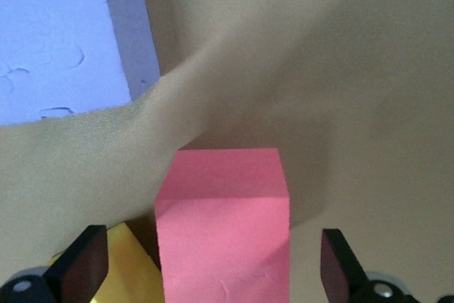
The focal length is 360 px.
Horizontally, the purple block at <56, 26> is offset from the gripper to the left.
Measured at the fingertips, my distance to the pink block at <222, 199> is 0.024m.
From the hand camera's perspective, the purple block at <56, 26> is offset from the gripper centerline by 0.096m up.
